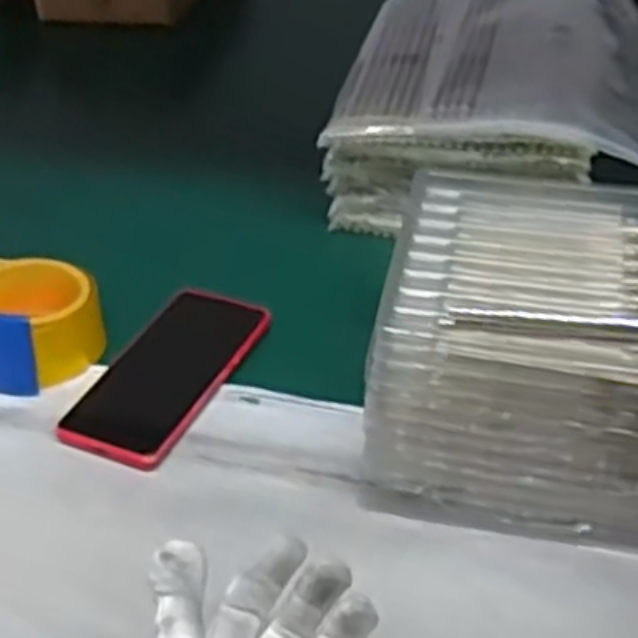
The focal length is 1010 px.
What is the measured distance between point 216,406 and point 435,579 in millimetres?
182

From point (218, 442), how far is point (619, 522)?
0.779 feet

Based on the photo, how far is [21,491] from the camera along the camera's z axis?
589 mm

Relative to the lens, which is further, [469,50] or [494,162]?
[469,50]

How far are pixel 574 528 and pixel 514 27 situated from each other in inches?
16.86

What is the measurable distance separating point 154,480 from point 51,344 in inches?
5.00

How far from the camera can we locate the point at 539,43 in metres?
0.787

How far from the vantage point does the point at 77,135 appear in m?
1.163

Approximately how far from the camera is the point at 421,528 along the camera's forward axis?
0.572 meters

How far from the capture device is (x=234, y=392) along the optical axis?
657mm

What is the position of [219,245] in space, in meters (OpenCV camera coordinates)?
(-0.104, -0.077, 1.058)

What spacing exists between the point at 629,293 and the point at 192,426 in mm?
269

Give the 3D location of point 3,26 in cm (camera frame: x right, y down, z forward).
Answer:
(-36.4, -33.9, 115.3)

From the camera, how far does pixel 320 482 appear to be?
60.0cm

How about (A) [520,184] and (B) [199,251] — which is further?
(B) [199,251]

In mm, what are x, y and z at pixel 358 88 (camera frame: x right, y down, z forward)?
(30, -176, 785)

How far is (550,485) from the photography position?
535 millimetres

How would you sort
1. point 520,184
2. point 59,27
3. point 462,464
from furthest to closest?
point 59,27
point 520,184
point 462,464

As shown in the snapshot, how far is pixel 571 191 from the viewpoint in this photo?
634mm

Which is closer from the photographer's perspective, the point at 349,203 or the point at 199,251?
the point at 349,203

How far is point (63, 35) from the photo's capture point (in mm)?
1136

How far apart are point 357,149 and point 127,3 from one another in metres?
0.455

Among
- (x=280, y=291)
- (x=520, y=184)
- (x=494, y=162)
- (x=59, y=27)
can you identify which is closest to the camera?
(x=520, y=184)
